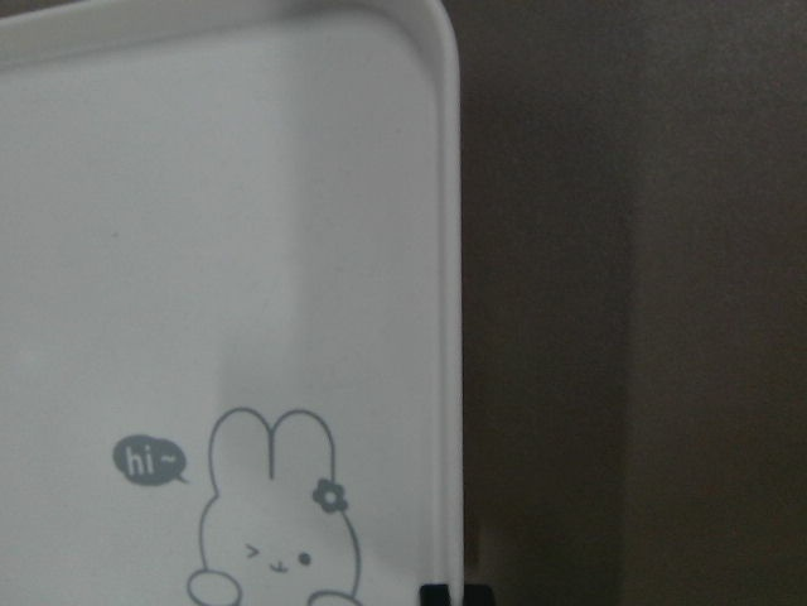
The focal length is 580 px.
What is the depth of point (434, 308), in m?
0.163
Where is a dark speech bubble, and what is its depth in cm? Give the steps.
Pixel: (149, 461)
Edge pixels: (150, 437), (150, 485)
Span in the image = 485 - 437 = 48 px
Physical span ≈ 1.6 cm
Depth = focal length · physical span / span in the image = 580 · 1.6 / 48 = 19.3 cm
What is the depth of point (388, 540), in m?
0.170
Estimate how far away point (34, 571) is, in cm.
21.0
